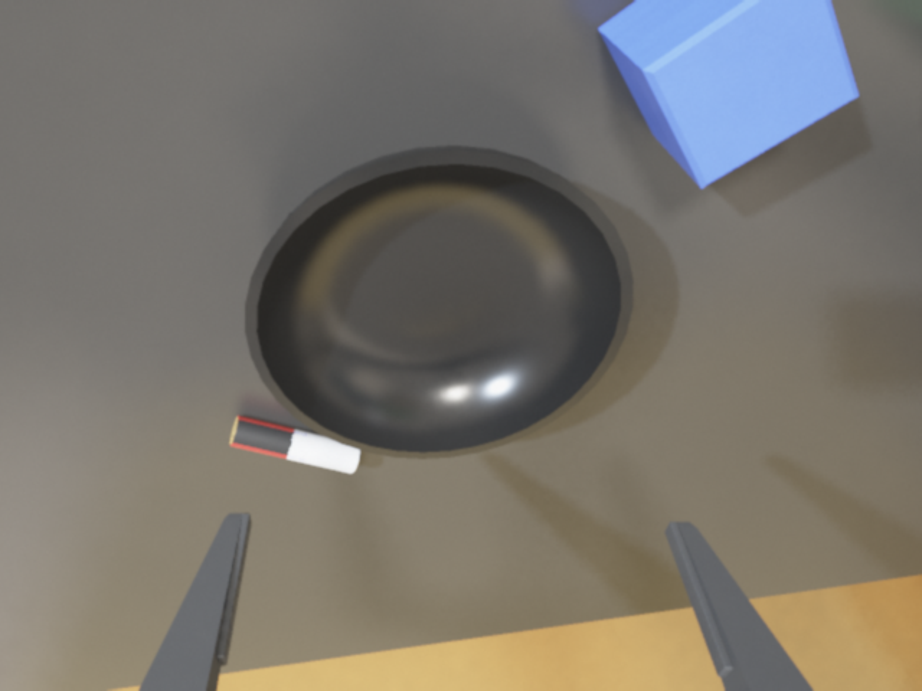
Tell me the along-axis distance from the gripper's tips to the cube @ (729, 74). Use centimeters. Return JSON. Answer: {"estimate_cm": 4.6}
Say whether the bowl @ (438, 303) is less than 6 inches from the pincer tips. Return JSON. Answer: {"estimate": true}
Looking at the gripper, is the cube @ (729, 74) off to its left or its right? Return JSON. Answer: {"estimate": "right"}
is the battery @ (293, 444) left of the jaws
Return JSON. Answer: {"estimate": true}
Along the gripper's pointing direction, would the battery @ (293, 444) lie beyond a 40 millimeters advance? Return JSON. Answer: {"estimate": true}
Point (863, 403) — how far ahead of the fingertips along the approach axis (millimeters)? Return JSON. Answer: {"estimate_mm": 80}
